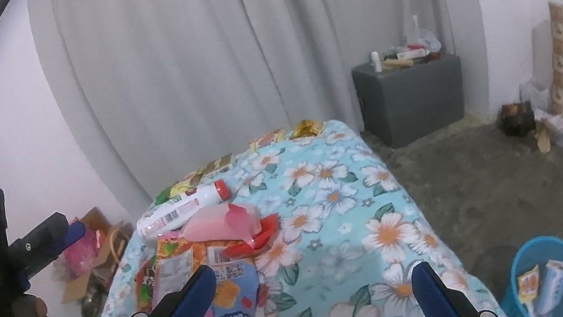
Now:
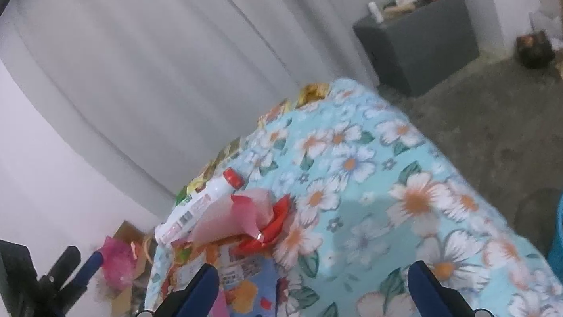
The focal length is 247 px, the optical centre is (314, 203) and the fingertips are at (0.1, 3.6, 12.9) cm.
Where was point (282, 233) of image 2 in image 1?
[266, 246]
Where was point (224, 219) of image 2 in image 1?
[217, 223]
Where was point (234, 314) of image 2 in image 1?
[216, 307]
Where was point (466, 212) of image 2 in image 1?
[428, 247]
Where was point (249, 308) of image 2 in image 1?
[231, 305]
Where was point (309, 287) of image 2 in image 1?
[287, 293]
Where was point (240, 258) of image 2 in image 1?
[225, 260]
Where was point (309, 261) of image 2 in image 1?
[289, 272]
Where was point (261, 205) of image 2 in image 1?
[252, 217]
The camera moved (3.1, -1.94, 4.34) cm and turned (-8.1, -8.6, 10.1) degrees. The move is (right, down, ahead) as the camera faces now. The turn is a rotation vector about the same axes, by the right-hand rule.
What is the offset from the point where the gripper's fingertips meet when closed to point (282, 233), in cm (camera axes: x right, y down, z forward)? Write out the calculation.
Match in image 1: (266, 246)
Lens distortion: small
With the camera's turn undone = (266, 246) rotated by (8.1, 8.6, -10.1) degrees = (309, 215)
Shift in x = 309 - 282 = 27 px
Pixels from centre = 309 - 314 = -5 px
Depth = (focal length * move right - pixels from centre * move ahead) / shift = (247 * 3.1 - (-5) * 4.34) / 27 = (765.7 - (-21.7)) / 27 = 787.4 / 27 = 29.2 cm
Right of the camera ~ -3.8 cm
Down from the camera ~ 3.7 cm
From the fingertips = (right, down, depth) - fingertips = (-3.8, 3.7, 29.2) - (0.1, 3.6, 12.9) = (-3.9, 0.1, 16.3) cm
Between the fingers? no
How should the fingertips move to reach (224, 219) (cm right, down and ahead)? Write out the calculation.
Match in image 1: (217, 223)
Lens distortion: small
With the camera's turn undone = (217, 223) rotated by (8.1, 8.6, -10.1) degrees = (260, 201)
Shift in x = 260 - 224 = 36 px
Pixels from centre = 260 - 314 = -54 px
Depth = (focal length * move right - pixels from centre * move ahead) / shift = (247 * 3.1 - (-54) * 4.34) / 36 = (765.7 - (-234.36)) / 36 = 1000.06 / 36 = 27.8 cm
Right of the camera ~ -10.7 cm
Down from the camera ~ 2.0 cm
From the fingertips = (right, down, depth) - fingertips = (-10.7, 2.0, 27.8) - (0.1, 3.6, 12.9) = (-10.8, -1.6, 14.9) cm
Between the fingers? no
